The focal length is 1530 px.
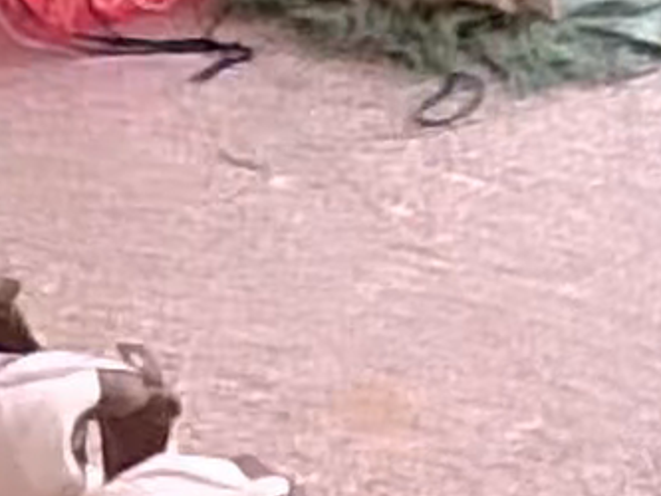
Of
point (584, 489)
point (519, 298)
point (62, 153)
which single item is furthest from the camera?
point (62, 153)

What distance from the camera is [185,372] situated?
1.294m

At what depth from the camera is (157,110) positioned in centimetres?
161.0

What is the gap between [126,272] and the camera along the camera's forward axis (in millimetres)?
1391

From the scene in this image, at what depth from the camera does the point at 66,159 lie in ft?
5.052

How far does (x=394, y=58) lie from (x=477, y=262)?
35.5 cm

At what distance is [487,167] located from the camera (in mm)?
1524

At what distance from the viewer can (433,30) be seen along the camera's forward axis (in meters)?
1.696

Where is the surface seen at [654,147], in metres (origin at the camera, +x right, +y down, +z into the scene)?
(0.325, -0.100, 1.542)

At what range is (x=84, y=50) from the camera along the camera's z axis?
1.698 meters

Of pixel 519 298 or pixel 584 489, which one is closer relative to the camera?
pixel 584 489

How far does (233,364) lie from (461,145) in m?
0.385

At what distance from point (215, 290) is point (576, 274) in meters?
0.327

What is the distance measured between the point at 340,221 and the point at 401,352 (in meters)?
0.186

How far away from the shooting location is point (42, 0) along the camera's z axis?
5.500ft

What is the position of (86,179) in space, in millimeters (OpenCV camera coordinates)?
(-239, -67, 1514)

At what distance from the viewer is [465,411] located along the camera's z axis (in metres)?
1.256

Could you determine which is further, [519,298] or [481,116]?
[481,116]

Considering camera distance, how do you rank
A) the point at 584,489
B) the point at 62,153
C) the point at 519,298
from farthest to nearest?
the point at 62,153, the point at 519,298, the point at 584,489

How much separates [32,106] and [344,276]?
42.7 cm

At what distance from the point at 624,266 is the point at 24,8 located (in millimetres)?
712

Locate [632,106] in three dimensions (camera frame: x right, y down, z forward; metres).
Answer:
(0.313, -0.147, 1.599)
